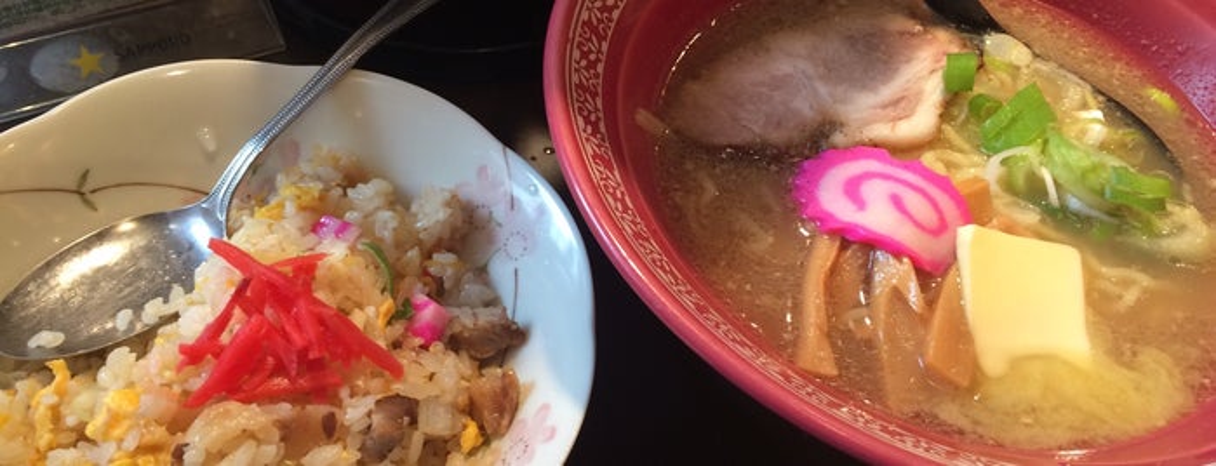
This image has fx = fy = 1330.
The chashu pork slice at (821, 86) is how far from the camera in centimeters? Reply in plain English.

Close to 34.1 cm.

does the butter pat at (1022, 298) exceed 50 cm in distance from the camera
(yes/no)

No

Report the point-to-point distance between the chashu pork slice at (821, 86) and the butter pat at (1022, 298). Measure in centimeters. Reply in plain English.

7.7 cm or so.

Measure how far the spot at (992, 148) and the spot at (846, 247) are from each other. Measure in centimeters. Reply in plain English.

My estimate is 5.4 cm.

